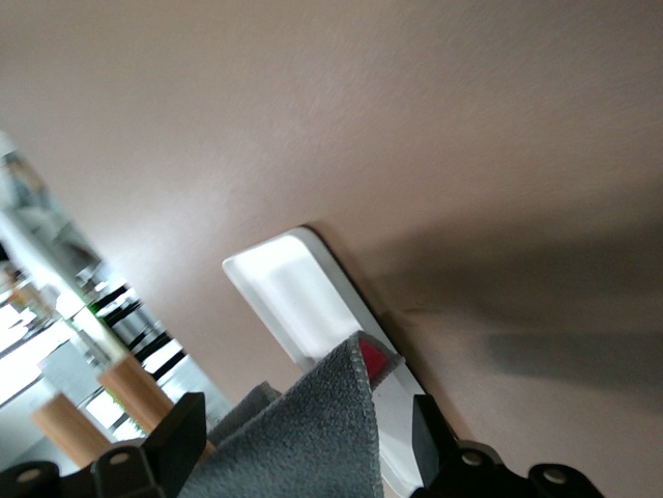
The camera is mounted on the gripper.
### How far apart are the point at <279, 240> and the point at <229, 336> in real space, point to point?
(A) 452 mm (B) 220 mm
(B)

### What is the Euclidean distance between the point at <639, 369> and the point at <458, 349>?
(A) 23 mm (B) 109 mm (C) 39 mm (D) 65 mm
(D)

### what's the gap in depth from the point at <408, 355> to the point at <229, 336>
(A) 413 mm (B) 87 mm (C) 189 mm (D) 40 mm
(C)

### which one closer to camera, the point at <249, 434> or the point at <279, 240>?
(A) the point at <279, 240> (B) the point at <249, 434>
(B)

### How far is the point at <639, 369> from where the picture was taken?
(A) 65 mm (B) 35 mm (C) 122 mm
(C)

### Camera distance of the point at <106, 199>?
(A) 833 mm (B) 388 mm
(B)

